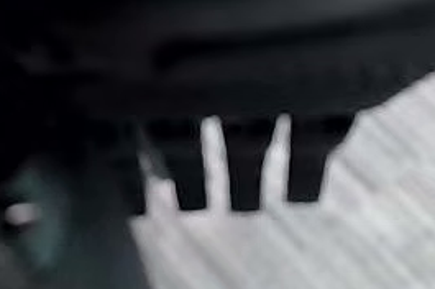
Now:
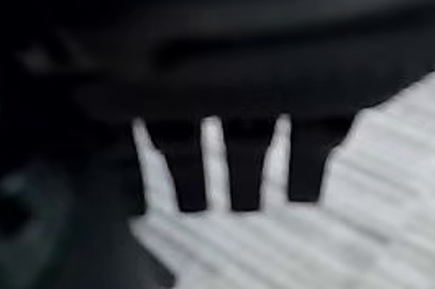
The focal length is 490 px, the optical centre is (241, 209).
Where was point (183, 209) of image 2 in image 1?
on the gripper
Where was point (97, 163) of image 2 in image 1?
on the gripper
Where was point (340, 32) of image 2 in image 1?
on the gripper
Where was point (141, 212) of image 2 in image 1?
on the gripper
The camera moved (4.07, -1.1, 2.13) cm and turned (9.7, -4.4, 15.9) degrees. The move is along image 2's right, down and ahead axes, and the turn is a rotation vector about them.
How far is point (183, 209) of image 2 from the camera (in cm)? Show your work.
In image 1: it moves with the camera, so can't triangulate
Depth ≈ 11.8 cm
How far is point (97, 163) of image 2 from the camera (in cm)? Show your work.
In image 1: it moves with the camera, so can't triangulate
Depth ≈ 7.0 cm
